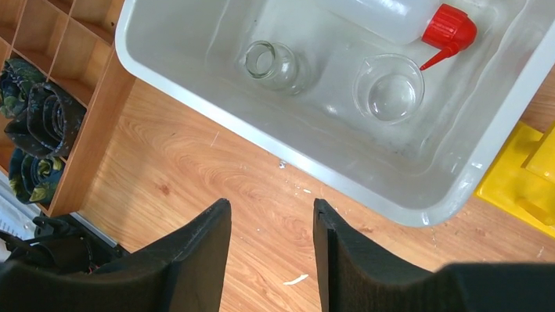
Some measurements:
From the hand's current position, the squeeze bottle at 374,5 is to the right.
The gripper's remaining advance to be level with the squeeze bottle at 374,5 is 21.9 cm.
